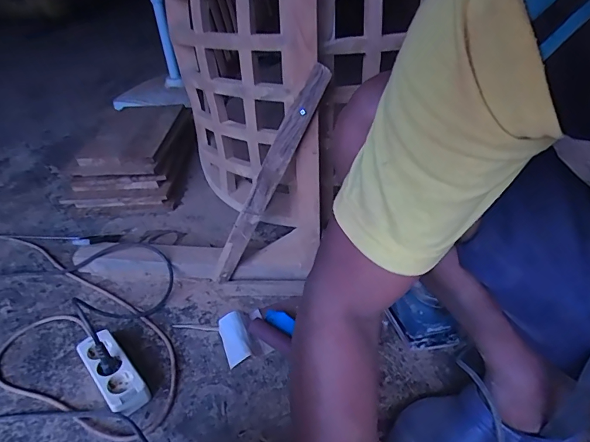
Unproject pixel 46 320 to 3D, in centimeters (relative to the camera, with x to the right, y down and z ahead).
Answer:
(-46.3, 18.5, 76.8)

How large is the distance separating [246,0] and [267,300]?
0.51 meters

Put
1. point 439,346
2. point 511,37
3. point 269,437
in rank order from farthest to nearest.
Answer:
point 439,346 > point 269,437 > point 511,37

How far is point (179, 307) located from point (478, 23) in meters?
0.70

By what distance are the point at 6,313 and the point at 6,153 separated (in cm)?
76.2

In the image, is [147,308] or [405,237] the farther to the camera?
[147,308]

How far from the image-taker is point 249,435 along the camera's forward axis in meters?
0.58

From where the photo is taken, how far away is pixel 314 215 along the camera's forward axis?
71.0cm

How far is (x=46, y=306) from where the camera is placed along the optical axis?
80.1 cm

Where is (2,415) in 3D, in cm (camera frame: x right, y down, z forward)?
(-44.5, 29.6, 62.6)

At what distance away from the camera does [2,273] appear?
876 mm

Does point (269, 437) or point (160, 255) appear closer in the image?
point (269, 437)

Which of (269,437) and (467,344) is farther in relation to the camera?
(467,344)

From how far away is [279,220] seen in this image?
793mm

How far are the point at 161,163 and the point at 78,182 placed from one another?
0.717ft

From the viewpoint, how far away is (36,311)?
2.604ft

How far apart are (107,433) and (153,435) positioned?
0.07 meters

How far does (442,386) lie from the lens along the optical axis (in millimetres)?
630

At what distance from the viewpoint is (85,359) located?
26.29 inches

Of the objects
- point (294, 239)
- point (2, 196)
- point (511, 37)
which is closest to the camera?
point (511, 37)

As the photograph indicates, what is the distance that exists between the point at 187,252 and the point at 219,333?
0.633ft

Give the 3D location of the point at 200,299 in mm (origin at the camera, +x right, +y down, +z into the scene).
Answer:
(-182, 150, 793)

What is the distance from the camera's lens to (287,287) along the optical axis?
0.78m
